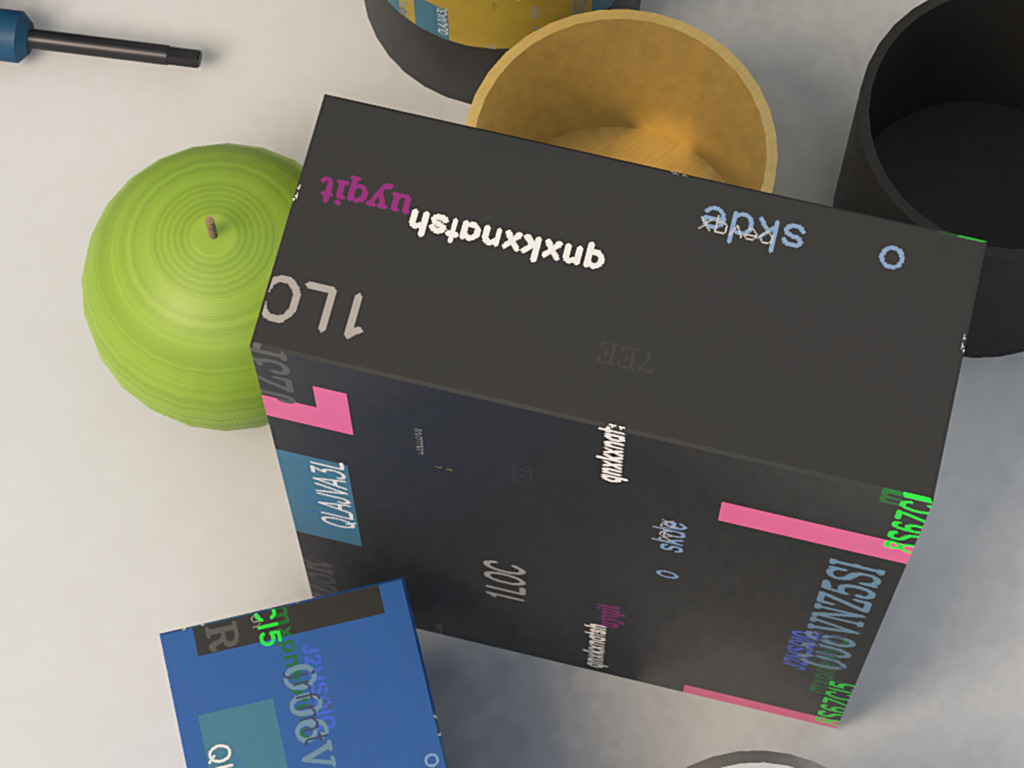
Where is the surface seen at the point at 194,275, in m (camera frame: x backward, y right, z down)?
(-0.797, -0.087, -0.030)

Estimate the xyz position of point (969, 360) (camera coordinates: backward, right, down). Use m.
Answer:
(-0.867, 0.136, -0.007)

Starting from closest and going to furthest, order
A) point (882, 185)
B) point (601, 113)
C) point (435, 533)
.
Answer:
point (435, 533), point (882, 185), point (601, 113)

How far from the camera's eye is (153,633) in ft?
2.754

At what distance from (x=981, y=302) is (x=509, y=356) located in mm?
228

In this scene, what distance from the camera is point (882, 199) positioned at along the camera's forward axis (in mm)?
809

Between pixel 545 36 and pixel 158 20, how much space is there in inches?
5.85

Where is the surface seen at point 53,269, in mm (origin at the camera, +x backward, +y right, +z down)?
(-879, -139, -35)

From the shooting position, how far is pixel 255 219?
0.803 m

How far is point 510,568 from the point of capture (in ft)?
2.488

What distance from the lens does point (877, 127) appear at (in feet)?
2.888

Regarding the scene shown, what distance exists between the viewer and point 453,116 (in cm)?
89.6

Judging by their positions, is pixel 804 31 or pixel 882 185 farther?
pixel 804 31

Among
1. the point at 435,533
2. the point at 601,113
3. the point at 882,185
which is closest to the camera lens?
the point at 435,533

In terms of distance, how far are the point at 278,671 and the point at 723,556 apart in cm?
12.7

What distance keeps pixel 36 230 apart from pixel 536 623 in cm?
20.5

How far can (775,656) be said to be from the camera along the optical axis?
2.540ft

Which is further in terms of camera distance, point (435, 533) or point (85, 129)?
point (85, 129)

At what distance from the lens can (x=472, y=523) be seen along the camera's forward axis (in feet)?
2.393

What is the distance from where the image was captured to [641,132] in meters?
0.889

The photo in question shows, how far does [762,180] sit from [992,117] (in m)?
0.105

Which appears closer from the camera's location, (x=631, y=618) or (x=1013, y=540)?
(x=631, y=618)

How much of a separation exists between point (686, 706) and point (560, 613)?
0.214 feet
